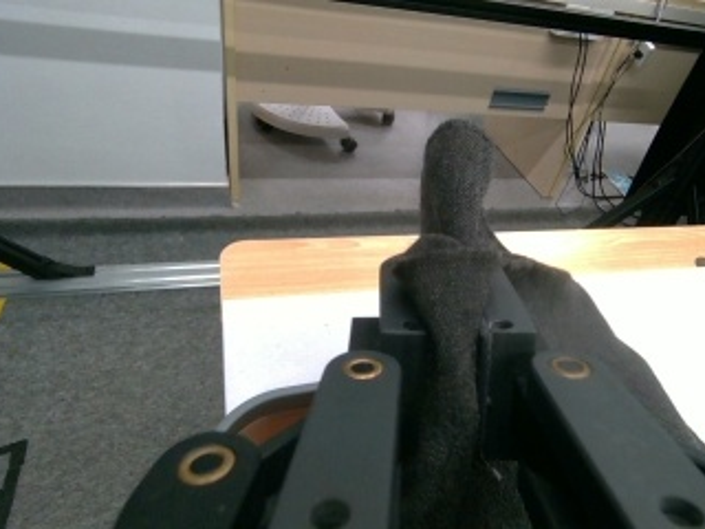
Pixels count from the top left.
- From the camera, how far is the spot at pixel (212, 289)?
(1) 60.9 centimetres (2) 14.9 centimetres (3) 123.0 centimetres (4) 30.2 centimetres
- 3
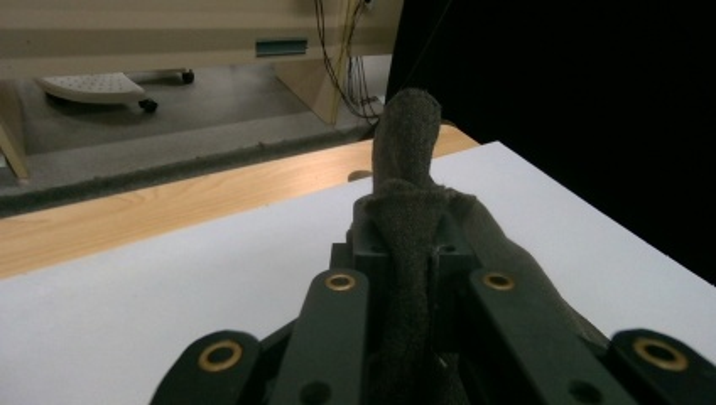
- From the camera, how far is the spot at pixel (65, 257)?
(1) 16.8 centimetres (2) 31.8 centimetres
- 2
